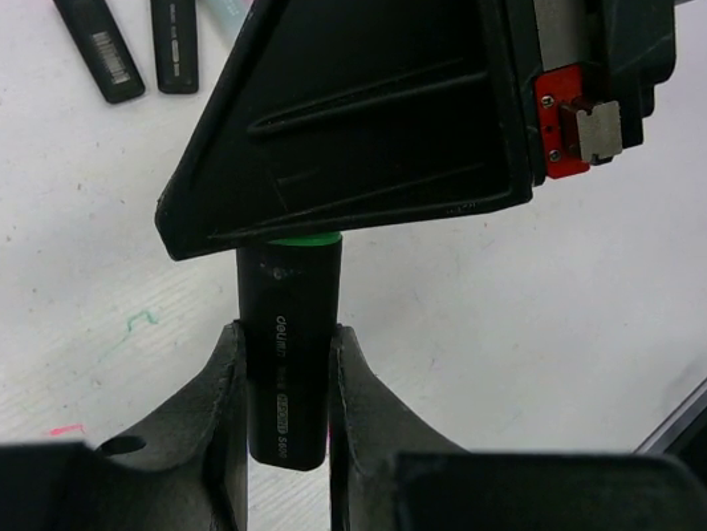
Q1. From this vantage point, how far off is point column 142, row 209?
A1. 28.2 centimeters

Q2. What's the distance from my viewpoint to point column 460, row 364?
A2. 31.7 centimeters

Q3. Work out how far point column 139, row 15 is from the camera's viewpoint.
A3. 30.9 centimeters

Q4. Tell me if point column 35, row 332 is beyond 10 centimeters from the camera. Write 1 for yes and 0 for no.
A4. 1

